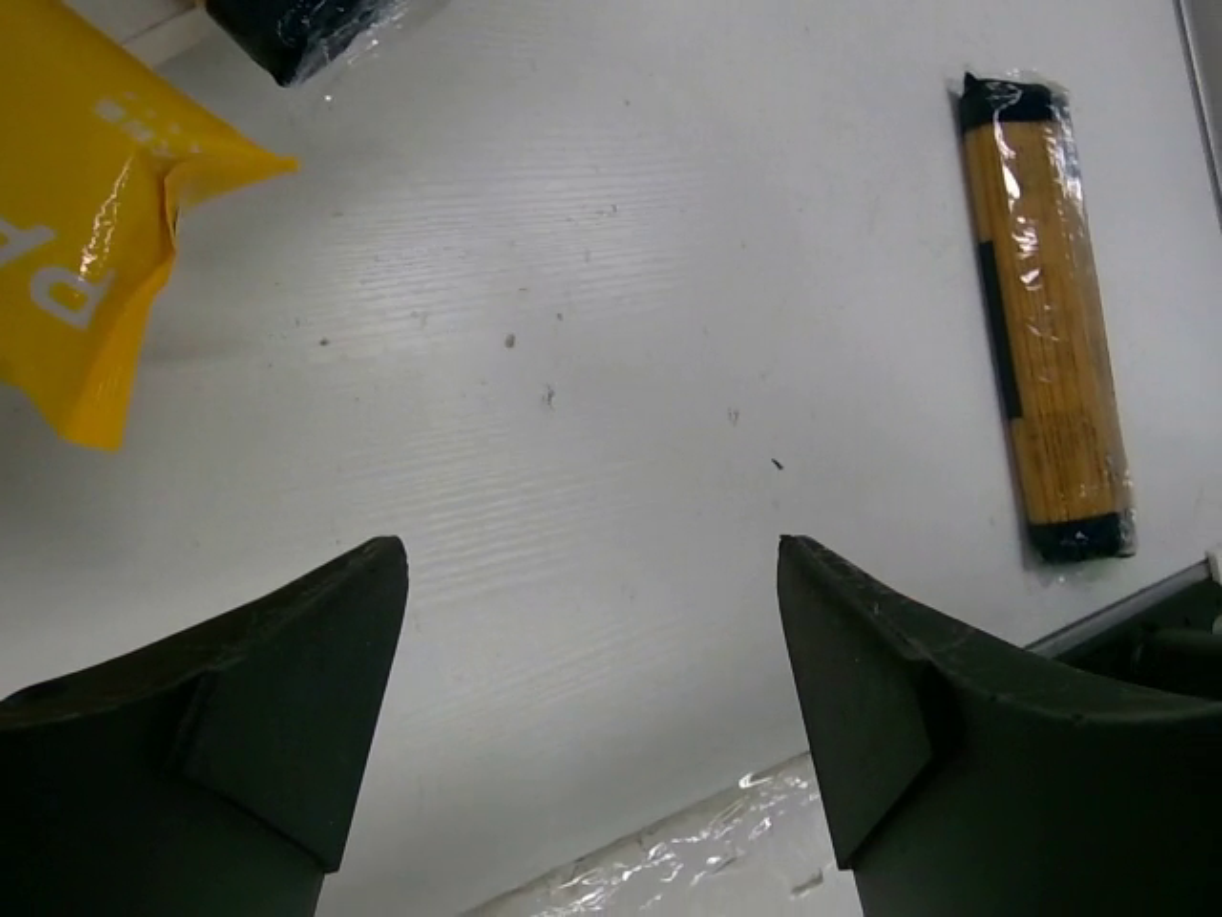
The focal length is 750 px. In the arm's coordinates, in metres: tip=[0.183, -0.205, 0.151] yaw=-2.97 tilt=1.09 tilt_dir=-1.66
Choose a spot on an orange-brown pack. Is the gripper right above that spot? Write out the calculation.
Orange-brown pack: pixel (1049, 325)
Spot straight below the gripper: (435, 562)
Gap right in the picture ≈ 0.330 m
Gap up in the picture ≈ 0.128 m
Picture right, in the arm's axes = (cos(yaw), sin(yaw)) = (cos(-2.97), sin(-2.97)) = (-0.985, -0.171)
Picture up, in the arm's axes = (-sin(yaw), cos(yaw)) = (0.171, -0.985)
Move = gap right * picture right + gap up * picture up = 0.330 * (-0.985, -0.171) + 0.128 * (0.171, -0.985) = (-0.303, -0.183) m
New position = tip + move = (0.183, -0.205) + (-0.303, -0.183) = (-0.120, -0.388) m
Distance to move = sqrt((-0.303)^2 + (-0.183)^2) = 0.354 m
Lined up (within 0.02 m)? 0.354 >= 0.02, so no
